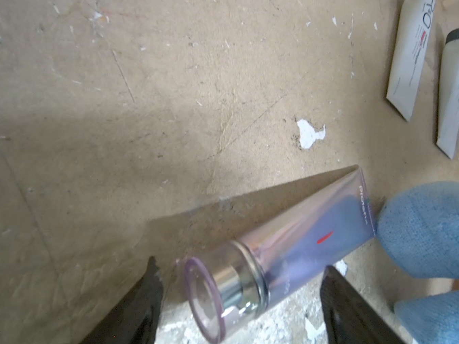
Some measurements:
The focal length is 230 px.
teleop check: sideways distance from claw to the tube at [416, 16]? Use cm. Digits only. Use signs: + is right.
19.0
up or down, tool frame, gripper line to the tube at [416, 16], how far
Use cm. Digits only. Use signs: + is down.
-9.9
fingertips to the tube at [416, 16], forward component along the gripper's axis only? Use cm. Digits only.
22.6
